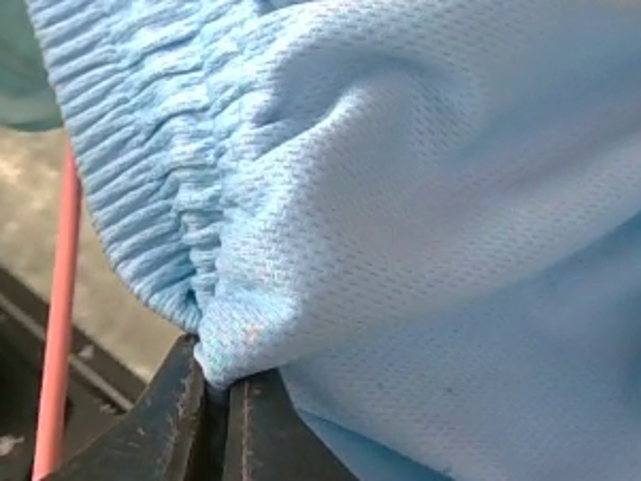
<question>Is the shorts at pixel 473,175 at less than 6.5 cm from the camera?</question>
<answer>Nope.</answer>
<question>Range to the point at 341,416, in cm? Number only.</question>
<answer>13.2</answer>
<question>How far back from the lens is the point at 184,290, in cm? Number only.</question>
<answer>12.8</answer>
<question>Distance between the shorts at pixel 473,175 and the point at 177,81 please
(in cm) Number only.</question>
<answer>5.0</answer>
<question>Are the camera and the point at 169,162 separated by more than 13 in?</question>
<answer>Nope.</answer>
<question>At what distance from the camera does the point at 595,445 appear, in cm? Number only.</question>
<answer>15.9</answer>
